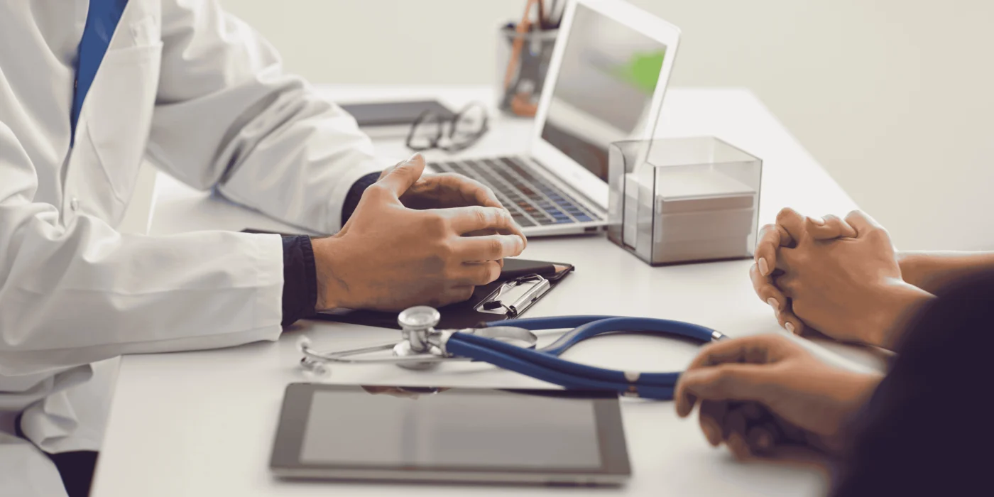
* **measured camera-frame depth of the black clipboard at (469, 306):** 1.18 metres
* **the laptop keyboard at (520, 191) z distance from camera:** 1.47 metres
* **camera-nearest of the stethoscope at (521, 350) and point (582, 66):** the stethoscope at (521, 350)
